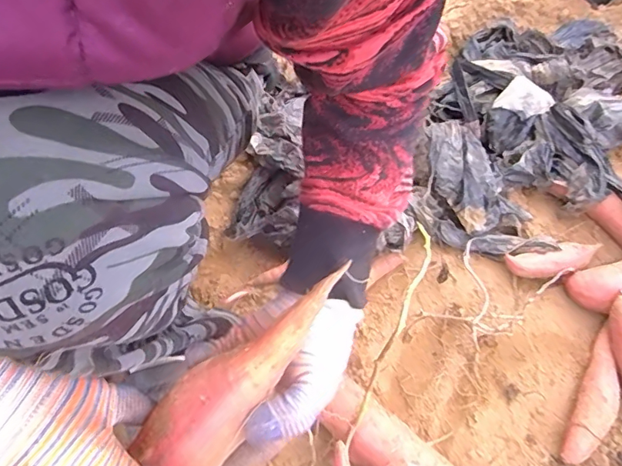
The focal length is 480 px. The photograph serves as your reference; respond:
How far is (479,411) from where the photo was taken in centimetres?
58.1

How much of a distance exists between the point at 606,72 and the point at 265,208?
2.273 ft

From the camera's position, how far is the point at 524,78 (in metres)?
0.75

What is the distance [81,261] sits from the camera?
0.532 ft

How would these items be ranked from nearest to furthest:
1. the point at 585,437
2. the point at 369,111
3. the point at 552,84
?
the point at 369,111 < the point at 585,437 < the point at 552,84

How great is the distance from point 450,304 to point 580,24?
68.9cm

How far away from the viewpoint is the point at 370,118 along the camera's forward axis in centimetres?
33.0

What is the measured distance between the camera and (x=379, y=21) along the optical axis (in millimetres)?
217

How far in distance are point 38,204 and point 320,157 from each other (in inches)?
8.92

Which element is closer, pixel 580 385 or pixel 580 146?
pixel 580 385

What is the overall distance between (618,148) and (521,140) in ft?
0.56

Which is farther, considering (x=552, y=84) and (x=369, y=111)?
(x=552, y=84)

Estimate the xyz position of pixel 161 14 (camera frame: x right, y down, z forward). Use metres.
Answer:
(-0.042, -0.062, 0.127)

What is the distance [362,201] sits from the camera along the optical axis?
1.135 ft

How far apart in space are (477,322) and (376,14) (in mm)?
462

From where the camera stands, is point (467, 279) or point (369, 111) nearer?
point (369, 111)

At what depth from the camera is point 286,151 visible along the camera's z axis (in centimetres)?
64.8

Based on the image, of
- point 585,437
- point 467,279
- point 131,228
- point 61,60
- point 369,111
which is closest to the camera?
point 61,60

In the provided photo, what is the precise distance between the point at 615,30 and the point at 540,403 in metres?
0.78

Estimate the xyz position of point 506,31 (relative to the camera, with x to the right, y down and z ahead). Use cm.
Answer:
(35.3, -36.9, 88.1)

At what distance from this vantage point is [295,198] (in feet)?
2.13

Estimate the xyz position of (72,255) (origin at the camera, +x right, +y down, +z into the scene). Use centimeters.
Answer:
(-8.2, 0.8, 15.9)

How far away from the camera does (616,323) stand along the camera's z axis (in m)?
0.61
